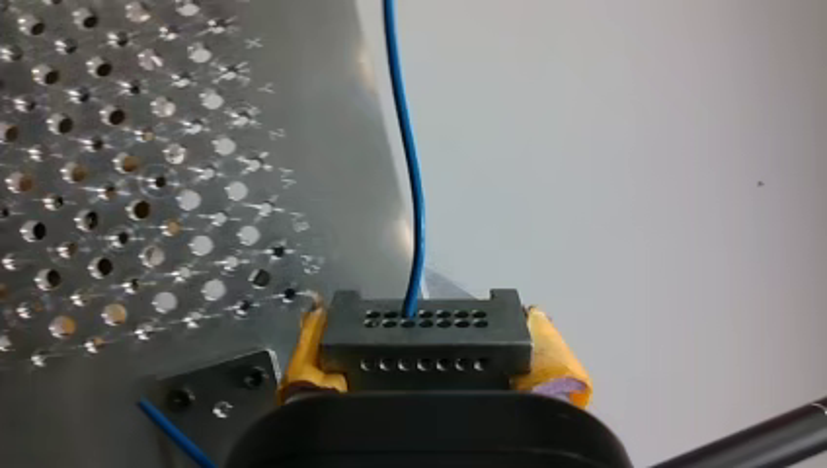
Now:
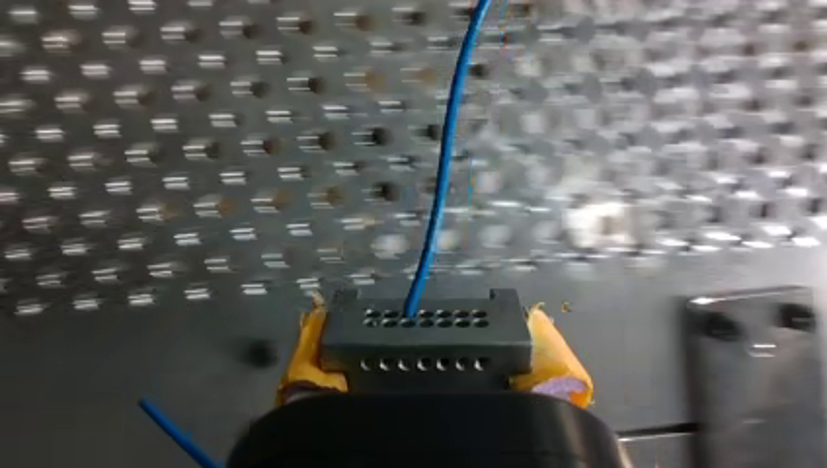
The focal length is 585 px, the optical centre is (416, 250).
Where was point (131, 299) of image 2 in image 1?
out of view
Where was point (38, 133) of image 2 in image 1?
out of view
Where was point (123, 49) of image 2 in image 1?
out of view
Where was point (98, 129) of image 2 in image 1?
out of view
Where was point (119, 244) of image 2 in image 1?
out of view
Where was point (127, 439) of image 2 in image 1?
out of view
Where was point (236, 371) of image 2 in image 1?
out of view
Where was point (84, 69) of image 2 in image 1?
out of view
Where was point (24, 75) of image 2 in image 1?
out of view
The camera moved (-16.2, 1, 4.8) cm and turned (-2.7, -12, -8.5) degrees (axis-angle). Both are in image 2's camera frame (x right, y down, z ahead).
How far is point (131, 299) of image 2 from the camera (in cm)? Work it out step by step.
Same point in image 1: out of view, so can't triangulate
Depth ≈ 21.0 cm
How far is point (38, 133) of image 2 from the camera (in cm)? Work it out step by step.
Same point in image 1: out of view, so can't triangulate
Depth ≈ 20.3 cm
